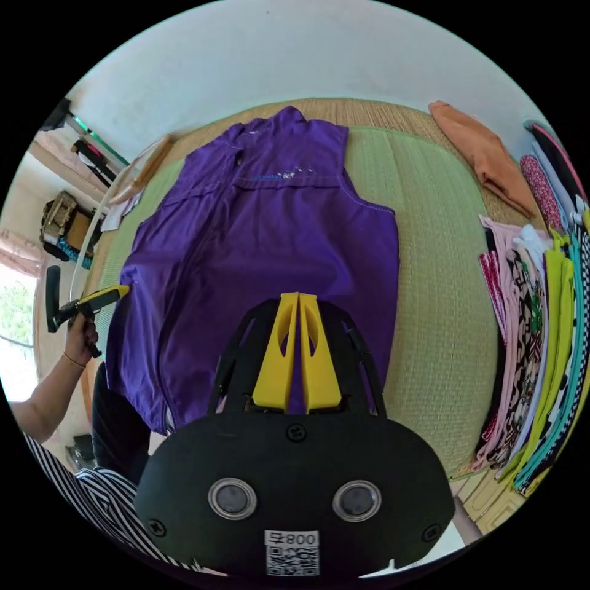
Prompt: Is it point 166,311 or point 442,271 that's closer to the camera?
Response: Point 442,271, it seems.

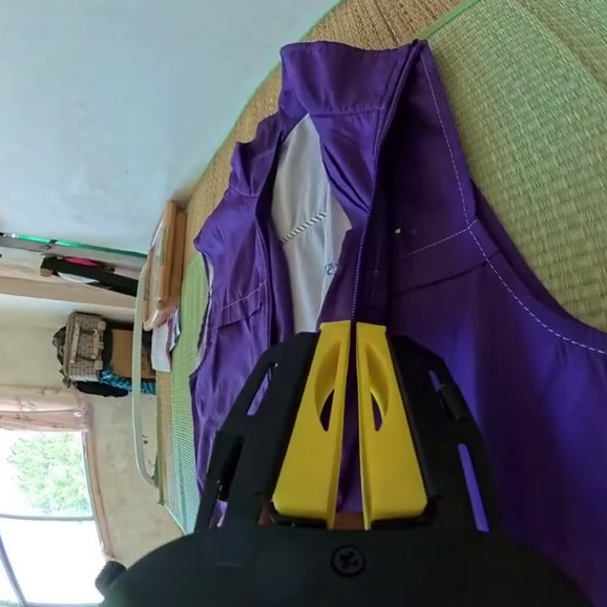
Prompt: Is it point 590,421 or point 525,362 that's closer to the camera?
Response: Point 590,421, it seems.

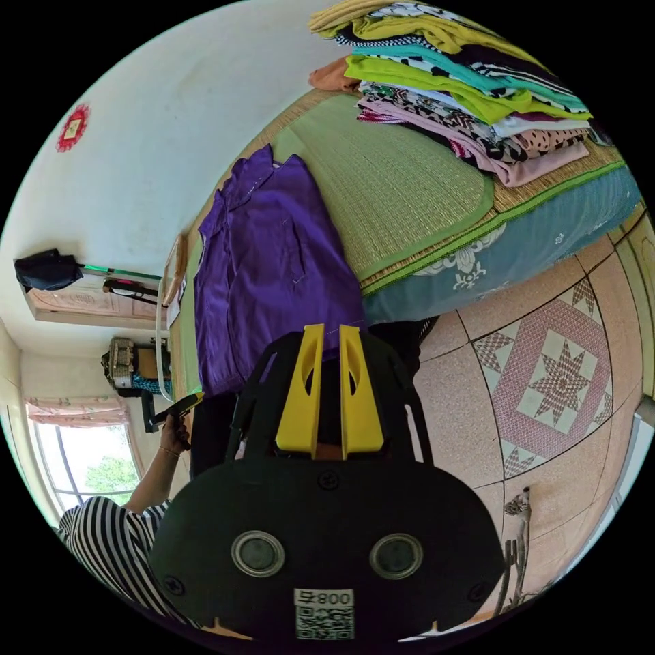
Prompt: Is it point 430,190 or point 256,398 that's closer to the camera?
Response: Point 256,398, it seems.

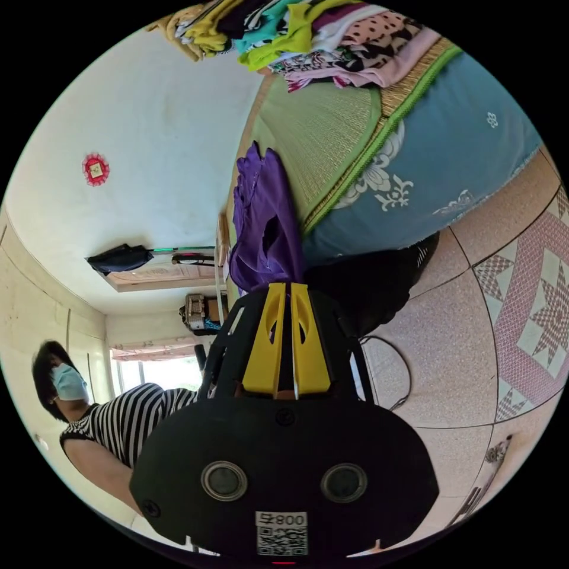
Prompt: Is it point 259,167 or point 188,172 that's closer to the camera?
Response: Point 259,167, it seems.

